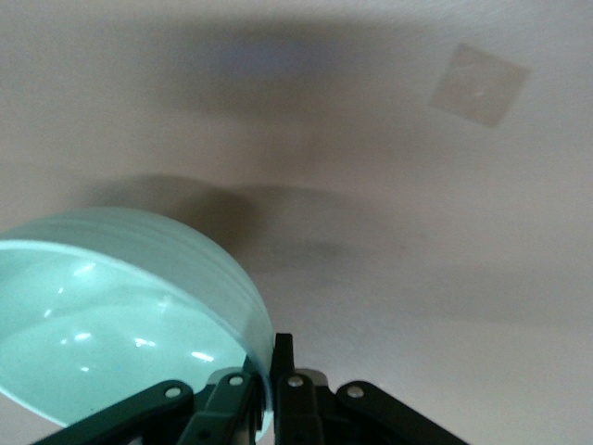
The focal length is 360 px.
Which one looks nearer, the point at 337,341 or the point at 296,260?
the point at 296,260

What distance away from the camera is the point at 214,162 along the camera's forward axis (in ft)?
0.54

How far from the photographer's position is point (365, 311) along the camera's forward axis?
0.662 feet

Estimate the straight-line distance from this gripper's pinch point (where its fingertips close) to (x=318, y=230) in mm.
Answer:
62

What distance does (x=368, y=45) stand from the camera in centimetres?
13.2

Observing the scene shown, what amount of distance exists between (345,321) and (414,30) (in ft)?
0.49

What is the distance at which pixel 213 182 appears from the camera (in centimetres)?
17.1

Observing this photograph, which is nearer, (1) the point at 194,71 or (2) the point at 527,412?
(1) the point at 194,71

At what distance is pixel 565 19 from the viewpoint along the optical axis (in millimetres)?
121

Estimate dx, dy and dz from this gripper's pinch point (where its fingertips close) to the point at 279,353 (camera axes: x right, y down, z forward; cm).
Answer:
(0.3, -1.0, -2.5)

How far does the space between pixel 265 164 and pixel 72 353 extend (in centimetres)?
12.6

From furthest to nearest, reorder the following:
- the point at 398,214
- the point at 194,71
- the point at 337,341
1. the point at 337,341
2. the point at 398,214
3. the point at 194,71

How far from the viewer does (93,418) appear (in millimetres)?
98

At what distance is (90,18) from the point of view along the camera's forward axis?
0.457 ft

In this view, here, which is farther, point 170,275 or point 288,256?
point 288,256

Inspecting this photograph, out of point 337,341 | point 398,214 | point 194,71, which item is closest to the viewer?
point 194,71

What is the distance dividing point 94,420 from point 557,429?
27.9 cm

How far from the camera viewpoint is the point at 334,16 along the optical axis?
0.13m

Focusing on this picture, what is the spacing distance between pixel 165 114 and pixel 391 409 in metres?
0.14

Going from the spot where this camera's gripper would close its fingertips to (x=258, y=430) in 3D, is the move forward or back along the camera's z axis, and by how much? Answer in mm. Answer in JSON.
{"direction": "back", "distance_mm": 35}

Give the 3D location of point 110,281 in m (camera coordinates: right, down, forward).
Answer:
(-0.090, 0.028, 0.171)

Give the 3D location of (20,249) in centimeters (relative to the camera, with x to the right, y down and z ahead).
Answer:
(-11.1, 1.0, 14.1)

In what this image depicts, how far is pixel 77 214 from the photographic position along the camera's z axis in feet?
0.39

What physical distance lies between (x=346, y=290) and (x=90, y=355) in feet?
0.43

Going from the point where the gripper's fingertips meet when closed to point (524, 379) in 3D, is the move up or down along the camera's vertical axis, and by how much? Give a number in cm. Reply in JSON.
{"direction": "down", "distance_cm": 3.5}

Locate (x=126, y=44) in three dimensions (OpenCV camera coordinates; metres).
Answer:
(-0.069, -0.072, 0.143)

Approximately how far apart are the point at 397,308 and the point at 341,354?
52mm
